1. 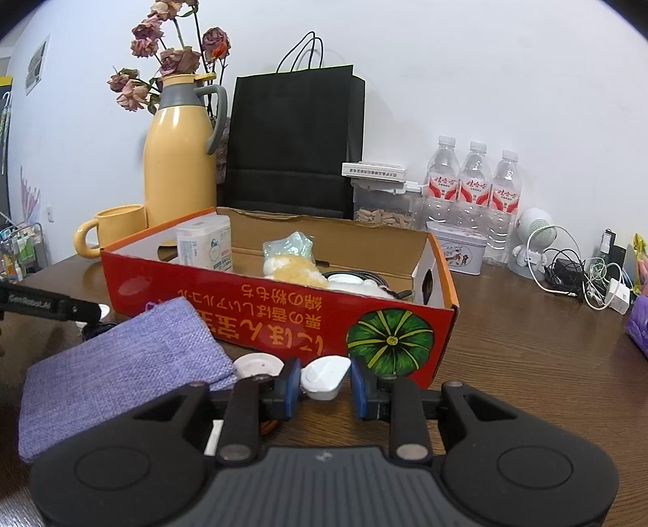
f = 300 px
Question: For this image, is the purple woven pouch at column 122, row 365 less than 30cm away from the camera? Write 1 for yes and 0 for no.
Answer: 1

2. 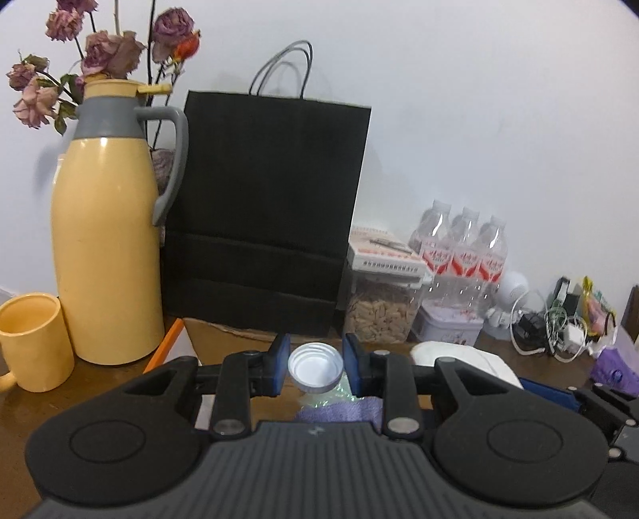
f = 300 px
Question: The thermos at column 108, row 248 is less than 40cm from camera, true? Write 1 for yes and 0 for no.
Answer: 1

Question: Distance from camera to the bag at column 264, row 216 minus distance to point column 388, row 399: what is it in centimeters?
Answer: The bag at column 264, row 216 is 31.3cm farther back.

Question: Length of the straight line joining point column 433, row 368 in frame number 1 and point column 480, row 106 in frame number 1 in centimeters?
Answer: roughly 53.9cm

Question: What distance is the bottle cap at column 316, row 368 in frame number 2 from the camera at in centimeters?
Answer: That's 13.4cm.

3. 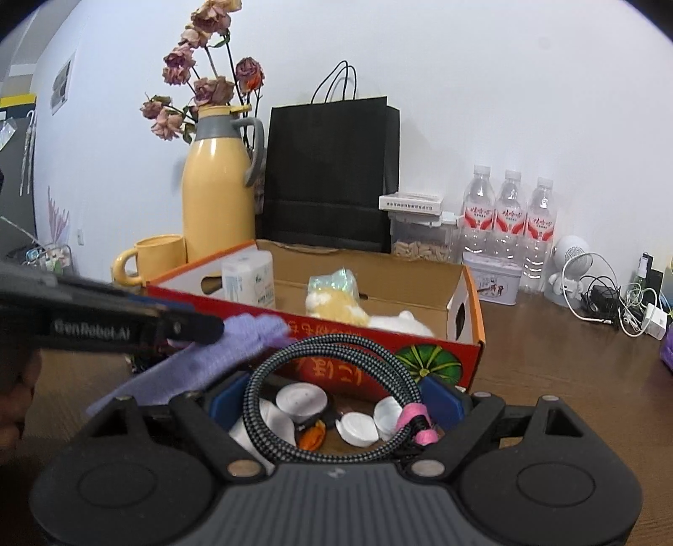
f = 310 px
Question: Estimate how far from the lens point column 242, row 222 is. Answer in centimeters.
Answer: It's 53.1cm away.

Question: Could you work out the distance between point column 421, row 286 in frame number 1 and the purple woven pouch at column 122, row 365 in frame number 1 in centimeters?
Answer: 29.8cm

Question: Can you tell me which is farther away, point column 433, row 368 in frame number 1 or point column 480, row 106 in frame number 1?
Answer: Point column 480, row 106 in frame number 1, by depth.

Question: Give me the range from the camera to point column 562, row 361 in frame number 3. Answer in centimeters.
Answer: Somewhere near 30.7cm.

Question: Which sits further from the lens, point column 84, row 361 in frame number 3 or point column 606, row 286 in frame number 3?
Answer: Point column 606, row 286 in frame number 3 is further away.

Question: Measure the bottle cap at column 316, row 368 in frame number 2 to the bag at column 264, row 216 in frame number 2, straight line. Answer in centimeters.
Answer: 28.5cm

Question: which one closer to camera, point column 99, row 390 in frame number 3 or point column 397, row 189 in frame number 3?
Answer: Point column 99, row 390 in frame number 3 is in front.

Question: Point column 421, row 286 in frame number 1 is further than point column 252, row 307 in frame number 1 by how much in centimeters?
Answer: Roughly 11.3cm farther from the camera.

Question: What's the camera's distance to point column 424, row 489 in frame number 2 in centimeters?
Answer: Maybe 4.0cm.

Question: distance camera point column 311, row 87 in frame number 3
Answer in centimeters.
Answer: It's roughly 58.9cm from the lens.

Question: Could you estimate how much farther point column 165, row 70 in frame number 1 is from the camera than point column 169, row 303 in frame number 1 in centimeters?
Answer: It's 19.8cm deeper.

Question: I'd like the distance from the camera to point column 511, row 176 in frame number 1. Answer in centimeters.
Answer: Close to 45.6cm.

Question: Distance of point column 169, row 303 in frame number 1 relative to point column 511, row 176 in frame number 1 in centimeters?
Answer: About 57.7cm apart.

